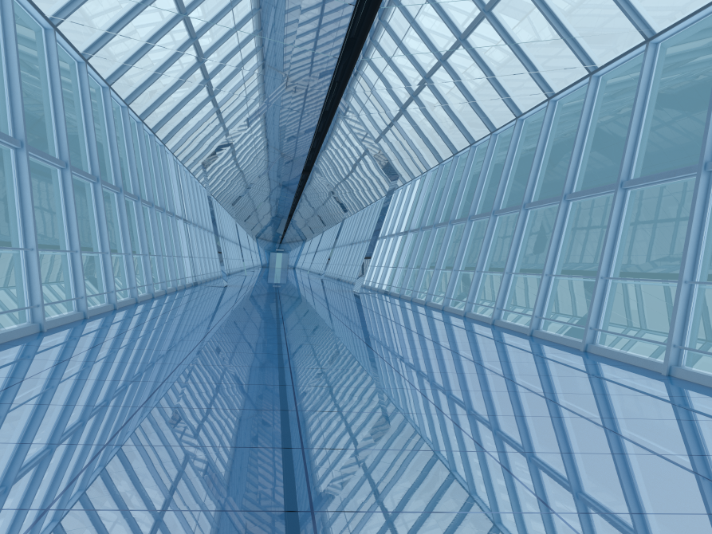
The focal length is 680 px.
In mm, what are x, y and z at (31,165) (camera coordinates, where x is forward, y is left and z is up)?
(25983, 12284, 3752)

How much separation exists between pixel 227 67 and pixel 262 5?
133 inches

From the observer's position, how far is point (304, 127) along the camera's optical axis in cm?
1395

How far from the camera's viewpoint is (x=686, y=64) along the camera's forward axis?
4016 centimetres

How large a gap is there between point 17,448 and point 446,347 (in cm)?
623

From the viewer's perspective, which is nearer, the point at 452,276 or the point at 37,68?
the point at 452,276

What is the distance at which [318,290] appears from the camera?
26.3 meters

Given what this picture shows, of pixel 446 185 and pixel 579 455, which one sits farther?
pixel 446 185

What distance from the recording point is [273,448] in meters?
4.07

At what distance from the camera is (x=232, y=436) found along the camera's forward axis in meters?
4.28

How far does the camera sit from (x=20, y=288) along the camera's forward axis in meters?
24.4

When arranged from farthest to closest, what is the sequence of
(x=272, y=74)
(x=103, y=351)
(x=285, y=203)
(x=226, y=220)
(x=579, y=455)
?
(x=226, y=220) > (x=285, y=203) > (x=272, y=74) > (x=103, y=351) > (x=579, y=455)

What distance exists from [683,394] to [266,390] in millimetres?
3623

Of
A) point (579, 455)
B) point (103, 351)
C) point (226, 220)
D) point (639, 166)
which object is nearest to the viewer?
point (579, 455)

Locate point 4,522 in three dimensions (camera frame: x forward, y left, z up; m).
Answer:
(2.88, 1.26, -0.86)

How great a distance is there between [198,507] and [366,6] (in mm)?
5376

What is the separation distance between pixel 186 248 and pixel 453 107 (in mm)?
14104

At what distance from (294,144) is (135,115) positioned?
4705mm

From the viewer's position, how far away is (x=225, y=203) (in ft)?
145

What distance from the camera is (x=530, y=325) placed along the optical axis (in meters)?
11.7

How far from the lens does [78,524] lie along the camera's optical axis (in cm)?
289

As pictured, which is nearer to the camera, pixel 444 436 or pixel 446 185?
pixel 444 436

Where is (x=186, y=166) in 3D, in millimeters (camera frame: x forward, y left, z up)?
(25196, 6241, 3577)
